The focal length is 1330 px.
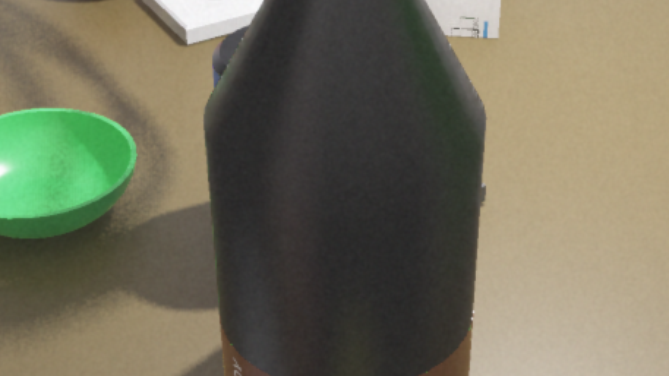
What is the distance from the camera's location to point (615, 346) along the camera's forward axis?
67.3 centimetres

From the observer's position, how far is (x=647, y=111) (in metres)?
0.859

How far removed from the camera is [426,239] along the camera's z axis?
1.315 feet

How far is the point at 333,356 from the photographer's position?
1.374ft

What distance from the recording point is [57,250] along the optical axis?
0.744 meters

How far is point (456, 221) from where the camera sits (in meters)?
0.407
